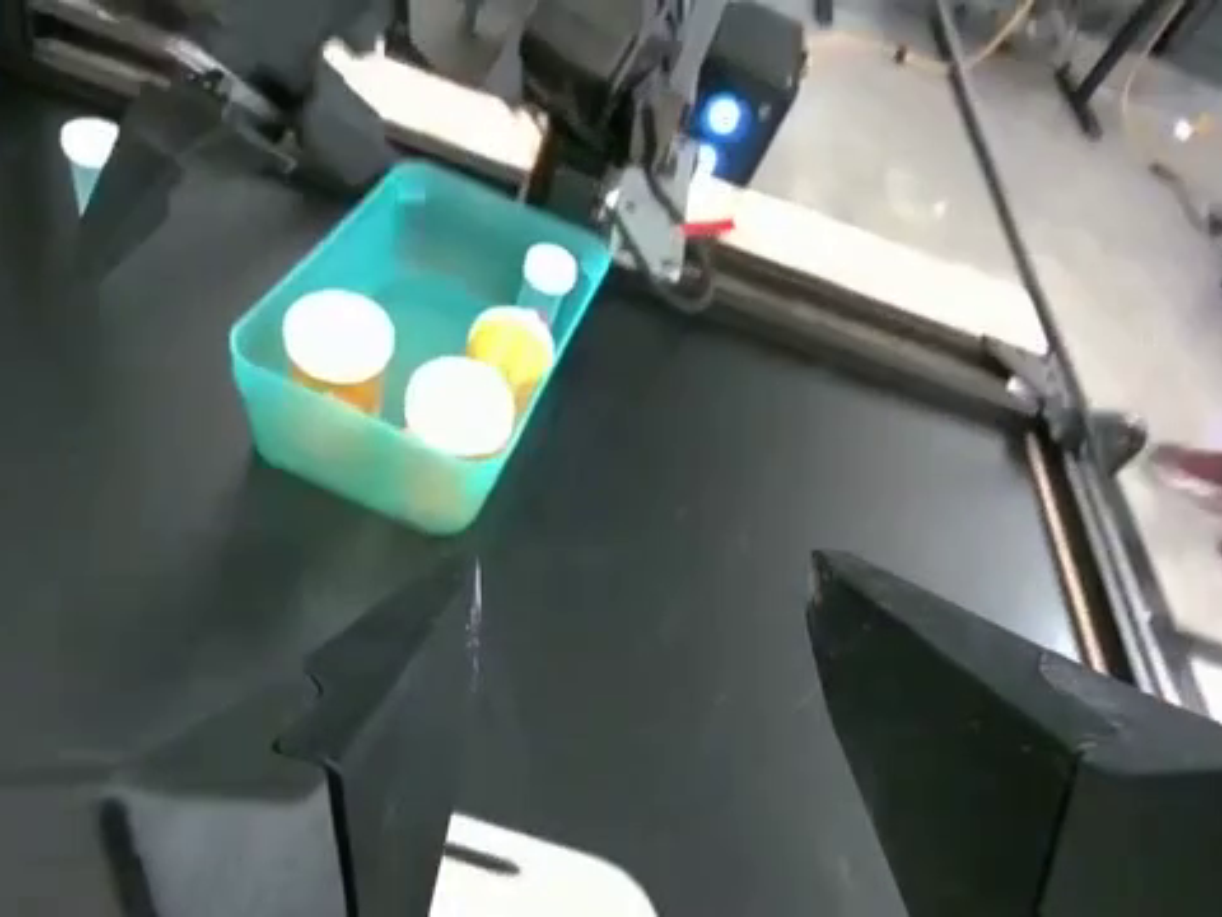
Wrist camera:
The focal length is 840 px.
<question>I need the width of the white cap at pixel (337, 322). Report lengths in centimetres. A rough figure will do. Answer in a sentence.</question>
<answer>The white cap at pixel (337, 322) measures 4 cm across.</answer>
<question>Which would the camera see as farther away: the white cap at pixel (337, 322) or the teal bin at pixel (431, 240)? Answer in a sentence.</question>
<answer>Between the white cap at pixel (337, 322) and the teal bin at pixel (431, 240), the object deeper in the scene is the teal bin.</answer>
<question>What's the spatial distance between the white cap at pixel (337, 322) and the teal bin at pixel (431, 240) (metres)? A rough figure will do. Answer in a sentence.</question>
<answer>Going straight from the white cap at pixel (337, 322) to the teal bin at pixel (431, 240) covers 0.13 m.</answer>
